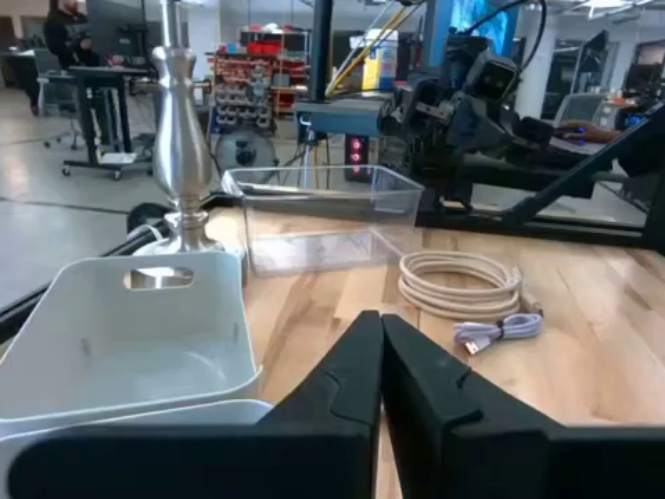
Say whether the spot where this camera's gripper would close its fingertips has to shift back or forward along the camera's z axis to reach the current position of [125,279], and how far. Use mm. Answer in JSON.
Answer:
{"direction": "forward", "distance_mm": 311}

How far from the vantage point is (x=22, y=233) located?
272.4 centimetres

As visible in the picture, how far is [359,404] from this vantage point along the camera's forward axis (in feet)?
0.208

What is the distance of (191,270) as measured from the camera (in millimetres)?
437

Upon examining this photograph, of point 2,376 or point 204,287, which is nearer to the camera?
point 2,376

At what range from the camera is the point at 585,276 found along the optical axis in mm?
649

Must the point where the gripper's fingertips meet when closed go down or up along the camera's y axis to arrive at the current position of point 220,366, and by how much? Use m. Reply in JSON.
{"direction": "down", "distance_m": 0.087}

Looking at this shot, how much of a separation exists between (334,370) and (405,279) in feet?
1.643

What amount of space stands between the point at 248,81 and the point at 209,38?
47.3 centimetres

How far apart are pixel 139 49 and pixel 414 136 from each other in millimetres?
3816

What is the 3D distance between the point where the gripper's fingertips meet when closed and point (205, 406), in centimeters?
13.6

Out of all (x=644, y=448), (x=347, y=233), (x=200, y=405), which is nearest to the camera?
(x=644, y=448)

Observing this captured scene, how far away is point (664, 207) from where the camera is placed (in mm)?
772

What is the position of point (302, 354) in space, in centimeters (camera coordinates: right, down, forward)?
(-2.9, 10.4, 44.3)

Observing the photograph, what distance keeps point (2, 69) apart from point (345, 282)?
235.06 inches

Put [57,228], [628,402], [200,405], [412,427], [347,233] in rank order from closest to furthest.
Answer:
[412,427], [200,405], [628,402], [347,233], [57,228]

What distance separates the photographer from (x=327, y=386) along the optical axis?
0.069 m

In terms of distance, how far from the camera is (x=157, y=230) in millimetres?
628

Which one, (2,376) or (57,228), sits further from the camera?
(57,228)

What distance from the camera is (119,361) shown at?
412mm

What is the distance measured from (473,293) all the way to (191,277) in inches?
12.45

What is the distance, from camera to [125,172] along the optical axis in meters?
3.903

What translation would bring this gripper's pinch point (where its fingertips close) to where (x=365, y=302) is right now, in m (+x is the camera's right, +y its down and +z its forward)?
(0.027, 0.044, 0.429)

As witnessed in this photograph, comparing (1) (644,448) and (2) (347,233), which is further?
(2) (347,233)

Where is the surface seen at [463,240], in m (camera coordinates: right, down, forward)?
(0.223, -0.015, 0.763)

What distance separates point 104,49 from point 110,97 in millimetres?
402

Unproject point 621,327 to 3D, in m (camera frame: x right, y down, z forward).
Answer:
(0.347, 0.094, 0.529)
